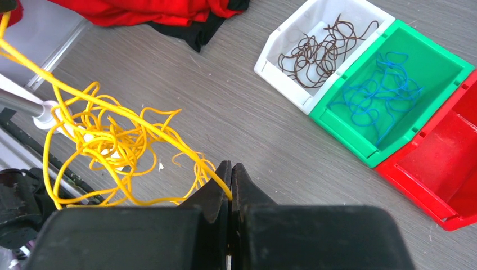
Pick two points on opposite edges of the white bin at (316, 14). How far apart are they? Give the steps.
Real size ~ 12.1 cm
Opposite edges: (292, 14), (349, 67)
Apparent size = sqrt((349 - 292)**2 + (67 - 14)**2) = 78 px
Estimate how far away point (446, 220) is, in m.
0.32
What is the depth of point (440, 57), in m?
0.33
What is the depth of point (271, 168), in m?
0.40
